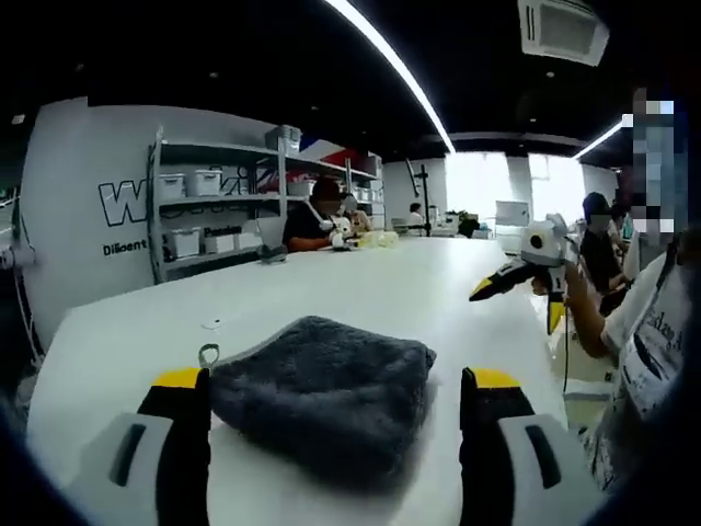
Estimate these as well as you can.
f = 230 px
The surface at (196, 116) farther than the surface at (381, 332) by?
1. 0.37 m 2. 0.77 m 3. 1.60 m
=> 3
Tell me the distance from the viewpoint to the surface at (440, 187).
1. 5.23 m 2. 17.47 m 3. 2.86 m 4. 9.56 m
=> 1
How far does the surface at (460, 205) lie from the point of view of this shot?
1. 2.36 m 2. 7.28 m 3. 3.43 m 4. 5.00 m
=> 4
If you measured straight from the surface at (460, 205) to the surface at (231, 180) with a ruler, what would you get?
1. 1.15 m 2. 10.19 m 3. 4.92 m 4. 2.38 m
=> 3
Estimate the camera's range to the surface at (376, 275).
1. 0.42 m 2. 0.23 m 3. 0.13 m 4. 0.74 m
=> 4
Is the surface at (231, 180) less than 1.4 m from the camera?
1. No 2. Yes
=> 1
